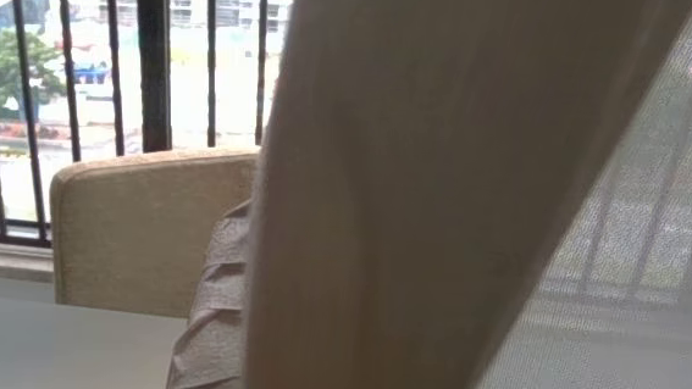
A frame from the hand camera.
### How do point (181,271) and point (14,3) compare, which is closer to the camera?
point (181,271)

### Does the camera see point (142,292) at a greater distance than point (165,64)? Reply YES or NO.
NO

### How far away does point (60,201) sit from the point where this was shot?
1.51 m

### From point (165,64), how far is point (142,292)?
0.62 m

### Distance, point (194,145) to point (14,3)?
0.57 m

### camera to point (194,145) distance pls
1.98 m

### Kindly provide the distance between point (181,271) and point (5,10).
0.84 m

